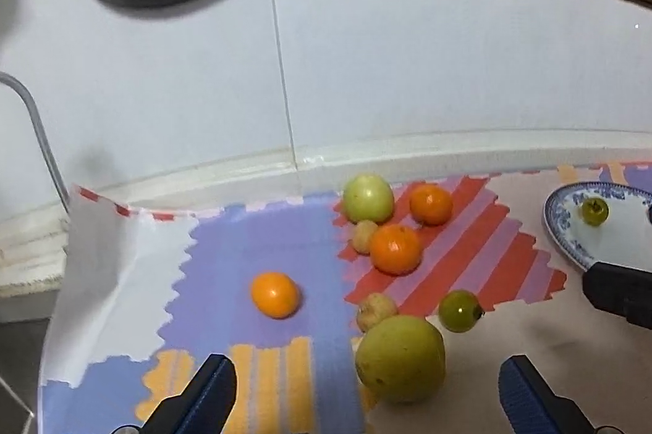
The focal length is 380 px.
**Can you estimate how wide the small orange at pixel 393,248 actually is, in cm?**
4.0

**I'd like to know the distance between the small orange at pixel 393,248 and the blue-patterned white plate at pixel 626,240. Give it in cm.**
24.0

**Tell me the distance from the viewpoint to the blue-patterned white plate. Give it in cm.**
31.3

